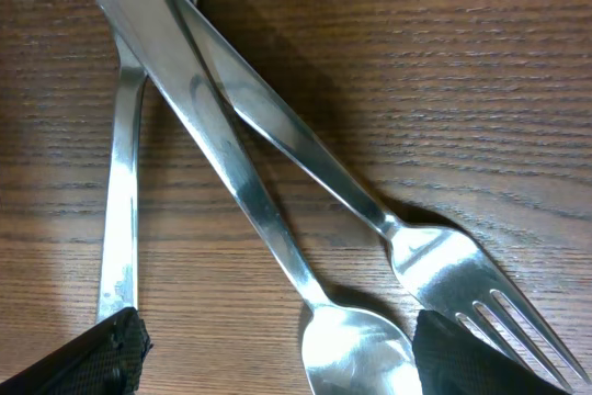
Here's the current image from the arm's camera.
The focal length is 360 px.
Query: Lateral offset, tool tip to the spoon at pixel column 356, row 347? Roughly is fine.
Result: Right: 1 inch.
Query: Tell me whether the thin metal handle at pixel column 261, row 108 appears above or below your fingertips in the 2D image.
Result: In the 2D image, the thin metal handle at pixel column 261, row 108 is above the fingertips.
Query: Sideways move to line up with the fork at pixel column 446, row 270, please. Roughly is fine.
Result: Right: 2 inches.
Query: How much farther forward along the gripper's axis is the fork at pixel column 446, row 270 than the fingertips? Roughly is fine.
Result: 1 inch.
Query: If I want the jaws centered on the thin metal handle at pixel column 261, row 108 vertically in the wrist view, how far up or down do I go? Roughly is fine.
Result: Up: 2 inches.
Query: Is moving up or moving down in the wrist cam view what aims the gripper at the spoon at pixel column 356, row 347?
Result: Down.
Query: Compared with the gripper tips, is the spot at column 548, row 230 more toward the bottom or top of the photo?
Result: The spot at column 548, row 230 is nearer the top of the photo than the gripper tips.
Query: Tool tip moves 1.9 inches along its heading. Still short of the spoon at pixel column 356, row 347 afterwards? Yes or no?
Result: No.
